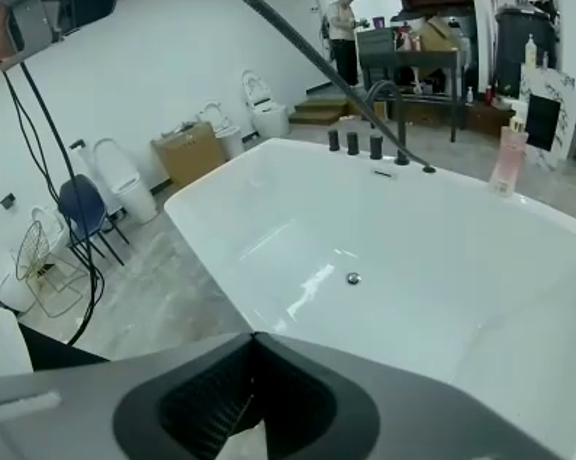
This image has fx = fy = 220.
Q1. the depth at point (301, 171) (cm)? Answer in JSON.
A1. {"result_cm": 109}

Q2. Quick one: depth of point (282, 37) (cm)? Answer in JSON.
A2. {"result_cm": 289}

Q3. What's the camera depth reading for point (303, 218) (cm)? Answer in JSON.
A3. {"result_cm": 124}

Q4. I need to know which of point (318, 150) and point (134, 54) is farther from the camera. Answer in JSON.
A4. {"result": "point (134, 54)"}

